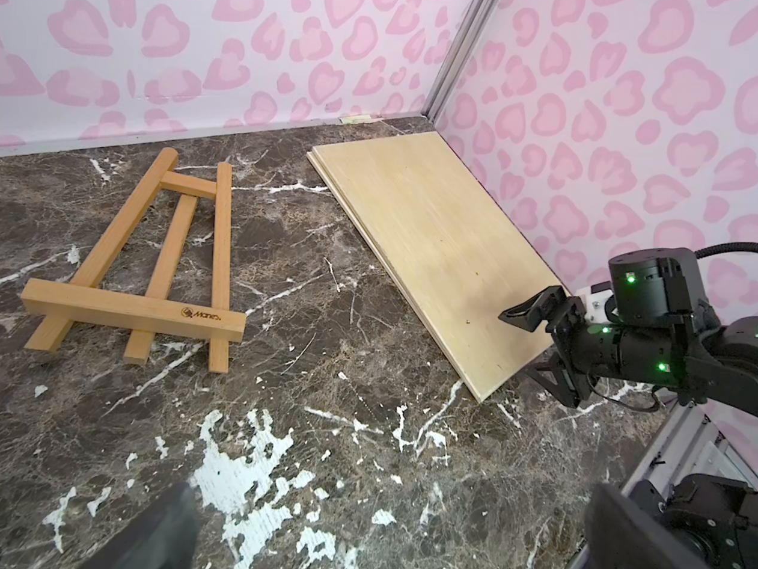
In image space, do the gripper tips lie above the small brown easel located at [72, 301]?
no

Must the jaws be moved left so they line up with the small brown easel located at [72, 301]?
yes

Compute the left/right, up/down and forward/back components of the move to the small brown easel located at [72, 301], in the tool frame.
left by 29.2 cm, down by 10.1 cm and forward by 25.9 cm

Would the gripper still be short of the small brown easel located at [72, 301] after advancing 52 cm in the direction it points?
no

